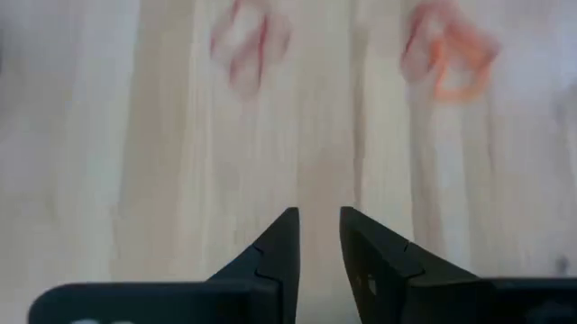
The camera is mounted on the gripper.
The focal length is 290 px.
Length of the straight line joining the spot at pixel (505, 199) and the spot at pixel (93, 211)? Measure in mm. No need to be exact.
Answer:
328 mm
Does the spot at pixel (99, 229) or the spot at pixel (412, 24) sit farther from the camera?
Answer:
the spot at pixel (412, 24)
Find out if the spot at pixel (93, 211) is farther than 400 mm from the camera
Answer yes or no.
Answer:
no
Judging from the image, how far is the spot at pixel (433, 99) from the spot at pixel (412, 24)? Measure in mm. No need to be exact.
Answer:
73 mm
Please tell me the depth of the spot at pixel (174, 13) as seen from the camera. Measure in mm. No need to be exact.
Answer:
255 mm
Along the viewing direction, how far away is the spot at pixel (505, 199)? Measure in mm. No need to be exact.
Answer:
236 mm
